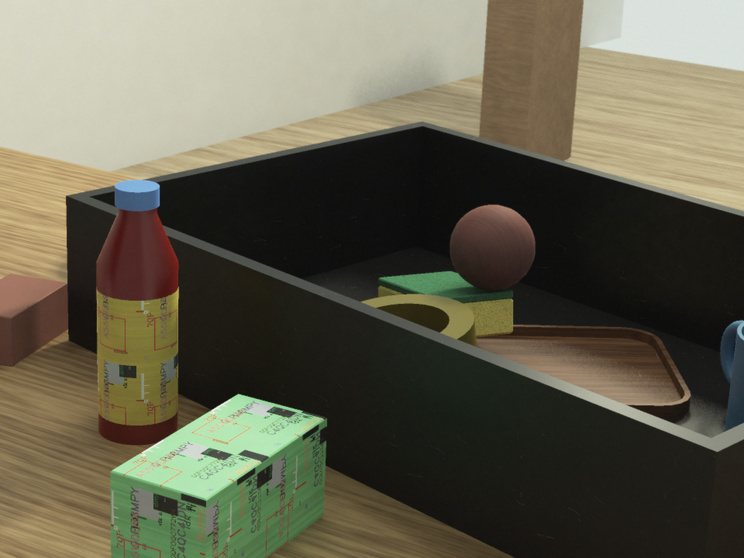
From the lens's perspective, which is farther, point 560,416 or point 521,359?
point 521,359

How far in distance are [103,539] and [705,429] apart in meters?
0.451

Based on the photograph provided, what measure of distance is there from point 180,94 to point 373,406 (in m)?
3.505

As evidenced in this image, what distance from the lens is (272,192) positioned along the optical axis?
1457 millimetres

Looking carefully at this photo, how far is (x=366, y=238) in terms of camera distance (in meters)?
1.557

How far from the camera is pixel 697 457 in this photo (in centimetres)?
93.3

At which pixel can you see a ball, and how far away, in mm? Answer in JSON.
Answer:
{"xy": [492, 247], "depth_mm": 1297}

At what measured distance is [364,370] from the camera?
3.652 ft

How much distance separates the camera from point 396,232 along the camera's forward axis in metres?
1.585

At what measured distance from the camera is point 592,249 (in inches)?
57.42

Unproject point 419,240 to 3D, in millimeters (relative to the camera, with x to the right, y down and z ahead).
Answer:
(45, -36, 1605)

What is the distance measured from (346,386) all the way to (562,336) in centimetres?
31.7

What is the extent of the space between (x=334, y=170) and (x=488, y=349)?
0.244 m

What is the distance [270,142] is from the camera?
4725mm

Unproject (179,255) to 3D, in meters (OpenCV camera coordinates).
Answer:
(-0.139, -0.017, 1.230)

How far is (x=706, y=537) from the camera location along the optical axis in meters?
0.940

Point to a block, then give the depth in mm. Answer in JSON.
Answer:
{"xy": [29, 315], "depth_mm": 1315}

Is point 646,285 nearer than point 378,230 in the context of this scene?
Yes

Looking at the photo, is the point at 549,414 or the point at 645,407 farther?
the point at 645,407
